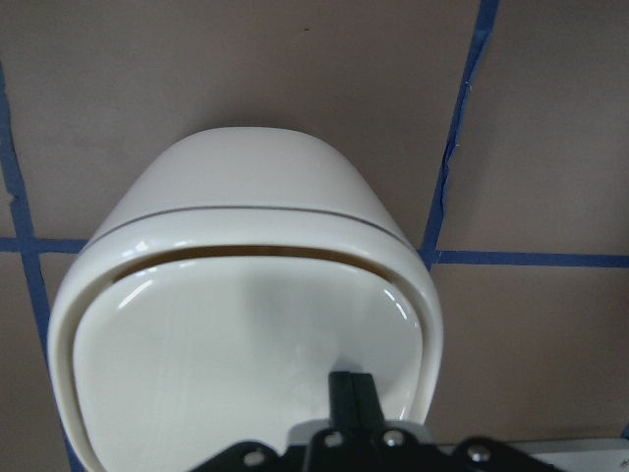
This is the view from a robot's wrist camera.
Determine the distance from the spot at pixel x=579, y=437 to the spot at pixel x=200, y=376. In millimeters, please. Roughly 404 millimeters in a straight line.
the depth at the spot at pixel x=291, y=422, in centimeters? 16.2 centimeters, roughly.
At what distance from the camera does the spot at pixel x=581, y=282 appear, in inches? Its depth is about 12.8 inches.
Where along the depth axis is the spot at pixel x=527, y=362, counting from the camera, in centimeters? Roughly 35.6 centimeters from the viewpoint.
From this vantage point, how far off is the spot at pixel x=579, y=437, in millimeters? About 409 millimeters from the camera.
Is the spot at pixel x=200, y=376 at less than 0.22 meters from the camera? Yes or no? yes
